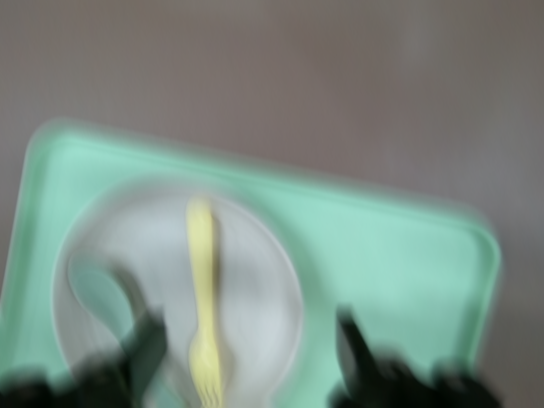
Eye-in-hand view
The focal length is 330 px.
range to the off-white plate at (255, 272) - 260mm
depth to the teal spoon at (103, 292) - 260mm
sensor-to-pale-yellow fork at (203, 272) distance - 259mm
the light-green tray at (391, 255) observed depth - 249mm
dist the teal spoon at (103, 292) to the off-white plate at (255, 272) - 122mm
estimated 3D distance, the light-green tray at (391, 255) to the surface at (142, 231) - 198mm
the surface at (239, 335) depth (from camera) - 263mm
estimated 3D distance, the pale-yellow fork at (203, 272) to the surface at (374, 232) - 137mm
